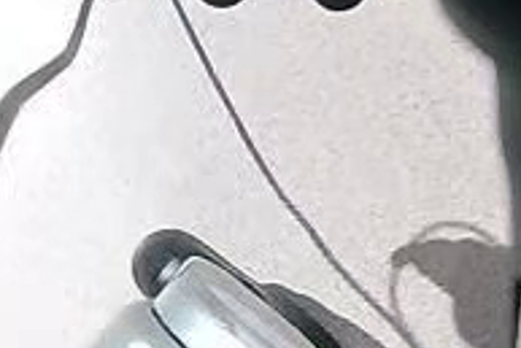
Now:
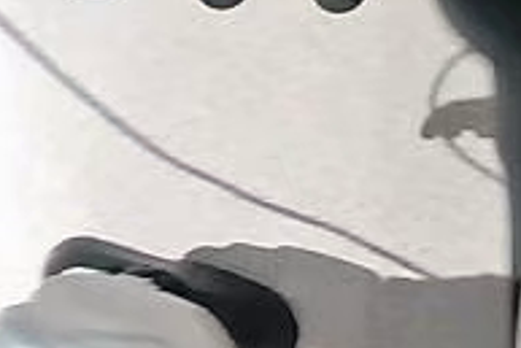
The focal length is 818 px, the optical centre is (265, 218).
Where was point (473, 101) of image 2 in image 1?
out of view
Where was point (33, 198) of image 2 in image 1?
[146, 188]
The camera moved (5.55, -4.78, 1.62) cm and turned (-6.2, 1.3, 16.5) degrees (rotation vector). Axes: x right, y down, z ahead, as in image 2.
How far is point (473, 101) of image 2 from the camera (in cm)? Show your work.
Match in image 1: out of view, so can't triangulate
Estimated depth ≈ 70.1 cm
